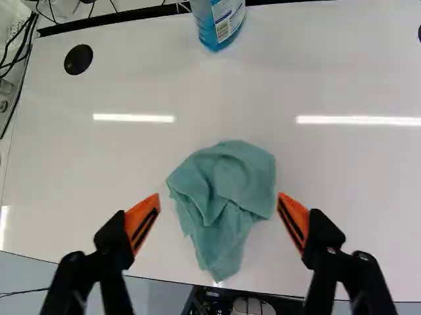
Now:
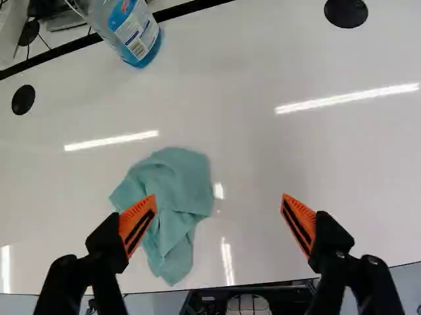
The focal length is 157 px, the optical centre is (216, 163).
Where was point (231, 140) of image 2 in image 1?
[304, 145]
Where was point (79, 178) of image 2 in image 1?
[133, 153]
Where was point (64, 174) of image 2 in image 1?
[116, 145]
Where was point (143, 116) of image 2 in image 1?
[211, 102]
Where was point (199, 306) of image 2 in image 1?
[203, 300]
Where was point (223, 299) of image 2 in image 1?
[228, 298]
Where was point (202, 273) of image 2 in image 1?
[249, 275]
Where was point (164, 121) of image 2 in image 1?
[233, 111]
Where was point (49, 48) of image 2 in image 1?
[115, 10]
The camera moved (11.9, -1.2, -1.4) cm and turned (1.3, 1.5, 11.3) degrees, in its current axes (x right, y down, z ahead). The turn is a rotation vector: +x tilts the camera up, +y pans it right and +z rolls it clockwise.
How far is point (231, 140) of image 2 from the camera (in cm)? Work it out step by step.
Same point in image 1: (304, 145)
Lens distortion: small
Without the rotation = (304, 145) rotated by (-1.3, -1.5, -11.3) degrees = (294, 133)
Parallax in x = 294 − 231 = 63 px
Pixels from centre = 294 − 216 = 78 px
Depth = (focal length × move right − pixels from centre × move ahead) / parallax = (157 × 11.9 − 78 × (-1.4)) / 63 = (1868.3 − (-109.2)) / 63 = 1977.5 / 63 = 31.4 cm
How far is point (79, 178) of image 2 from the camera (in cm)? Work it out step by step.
Same point in image 1: (133, 153)
Lens distortion: small
Without the rotation = (133, 153) rotated by (-1.3, -1.5, -11.3) degrees = (128, 174)
Parallax in x = 128 − 79 = 49 px
Pixels from centre = 128 − 216 = -88 px
Depth = (focal length × move right − pixels from centre × move ahead) / parallax = (157 × 11.9 − (-88) × (-1.4)) / 49 = (1868.3 − 123.2) / 49 = 1745.1 / 49 = 35.6 cm
